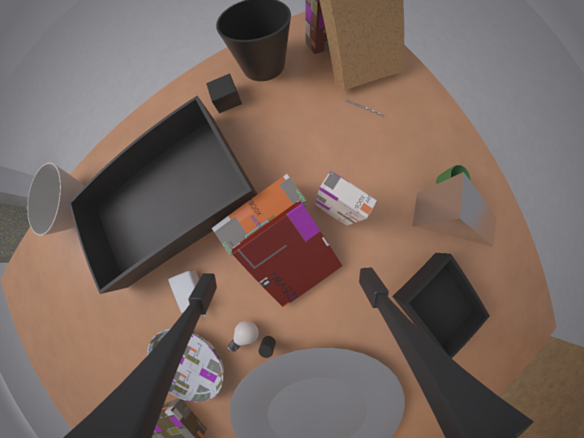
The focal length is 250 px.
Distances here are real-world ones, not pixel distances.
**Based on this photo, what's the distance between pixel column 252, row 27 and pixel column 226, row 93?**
4.5 in

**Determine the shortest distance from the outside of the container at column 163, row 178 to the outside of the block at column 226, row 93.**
0.4 in

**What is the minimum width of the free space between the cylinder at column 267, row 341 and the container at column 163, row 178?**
5.9 in

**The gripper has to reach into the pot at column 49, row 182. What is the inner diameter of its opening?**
4.3 in

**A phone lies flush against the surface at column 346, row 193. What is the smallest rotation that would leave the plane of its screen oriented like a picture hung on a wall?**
90 degrees

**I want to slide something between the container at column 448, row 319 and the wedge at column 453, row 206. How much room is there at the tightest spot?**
1.1 in

